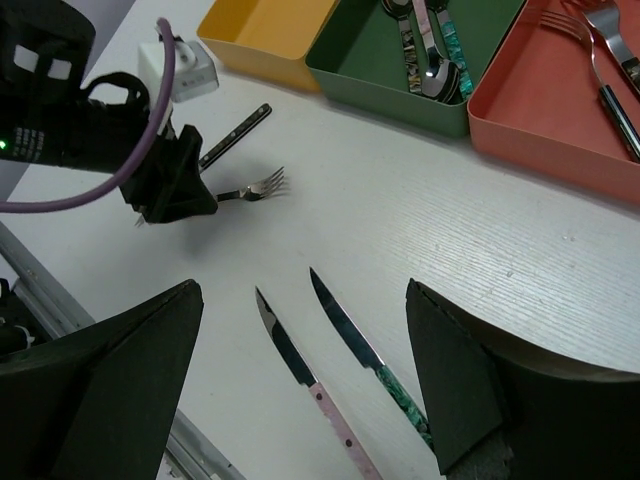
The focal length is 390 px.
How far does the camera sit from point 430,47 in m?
0.401

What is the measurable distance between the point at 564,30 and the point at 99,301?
60.7 centimetres

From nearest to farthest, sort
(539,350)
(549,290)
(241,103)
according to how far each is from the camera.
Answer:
1. (539,350)
2. (549,290)
3. (241,103)

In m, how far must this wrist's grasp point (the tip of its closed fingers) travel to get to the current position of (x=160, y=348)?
0.057

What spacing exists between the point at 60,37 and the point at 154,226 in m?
0.291

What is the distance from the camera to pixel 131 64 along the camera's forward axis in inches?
25.04

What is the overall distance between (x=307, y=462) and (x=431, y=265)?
0.210 meters

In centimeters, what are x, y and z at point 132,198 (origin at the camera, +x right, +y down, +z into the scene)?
(-16.9, -4.3, 35.1)

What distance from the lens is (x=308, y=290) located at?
39.7cm

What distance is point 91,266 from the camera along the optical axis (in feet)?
1.754

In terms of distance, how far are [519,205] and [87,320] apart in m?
0.527

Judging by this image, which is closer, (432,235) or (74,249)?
(432,235)

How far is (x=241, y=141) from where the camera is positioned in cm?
49.1

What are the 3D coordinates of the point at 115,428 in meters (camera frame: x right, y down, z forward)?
(-0.045, 0.040, 0.086)

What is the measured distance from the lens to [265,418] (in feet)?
1.235

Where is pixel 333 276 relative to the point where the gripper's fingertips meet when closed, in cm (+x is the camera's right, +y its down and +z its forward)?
(1.9, 1.4, 24.2)

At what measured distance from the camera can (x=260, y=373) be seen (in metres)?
0.392

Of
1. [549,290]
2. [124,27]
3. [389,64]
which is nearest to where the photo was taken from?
[549,290]

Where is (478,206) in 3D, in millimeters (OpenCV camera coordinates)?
(144, -36, 356)

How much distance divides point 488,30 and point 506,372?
0.434m

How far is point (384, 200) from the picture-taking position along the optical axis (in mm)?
393

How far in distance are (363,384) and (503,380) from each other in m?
0.295

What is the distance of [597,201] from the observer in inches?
12.59

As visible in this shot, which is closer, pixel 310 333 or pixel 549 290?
pixel 549 290

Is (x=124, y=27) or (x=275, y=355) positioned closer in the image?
(x=275, y=355)

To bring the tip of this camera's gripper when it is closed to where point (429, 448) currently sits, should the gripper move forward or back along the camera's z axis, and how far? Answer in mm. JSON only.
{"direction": "forward", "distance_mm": 165}

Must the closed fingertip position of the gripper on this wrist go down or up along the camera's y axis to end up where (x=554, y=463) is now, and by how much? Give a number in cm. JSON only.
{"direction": "down", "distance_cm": 1.8}
